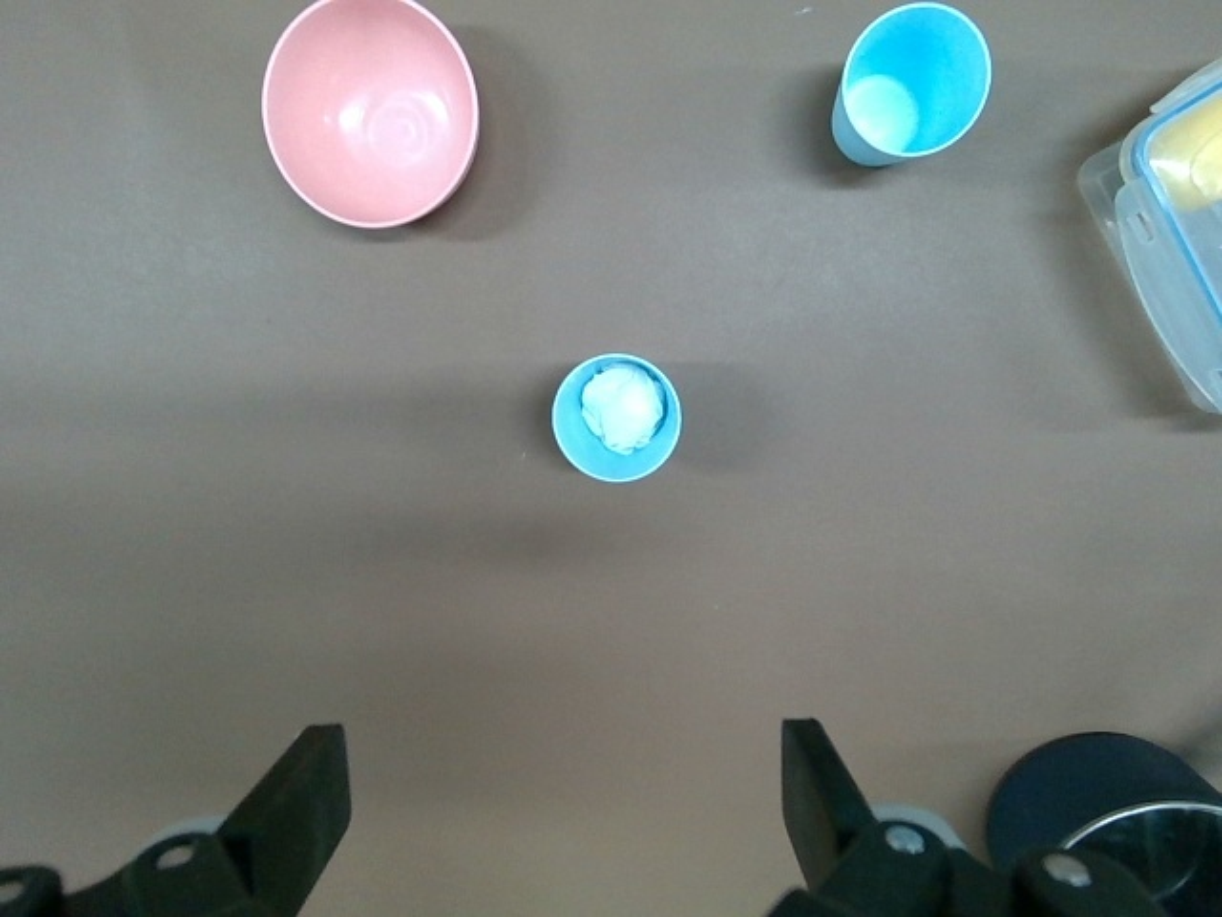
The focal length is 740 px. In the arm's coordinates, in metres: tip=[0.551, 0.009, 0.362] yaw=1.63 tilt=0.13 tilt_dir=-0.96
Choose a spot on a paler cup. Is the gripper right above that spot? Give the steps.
Paler cup: at (619, 417)
Spot straight below the gripper: (647, 465)
Gap right in the picture ≈ -0.019 m
Gap up in the picture ≈ 0.028 m
Picture right, in the arm's axes = (cos(yaw), sin(yaw)) = (cos(1.63), sin(1.63)) = (-0.059, 0.998)
Picture up, in the arm's axes = (-sin(yaw), cos(yaw)) = (-0.998, -0.059)
Move = gap right * picture right + gap up * picture up = -0.019 * (-0.059, 0.998) + 0.028 * (-0.998, -0.059) = (-0.027, -0.021) m
Target = tip + move = (0.551, 0.009) + (-0.027, -0.021) = (0.524, -0.012) m
Distance to move = sqrt((-0.027)^2 + (-0.021)^2) = 0.034 m
Lined up (within 0.02 m)? 0.034 >= 0.02, so no
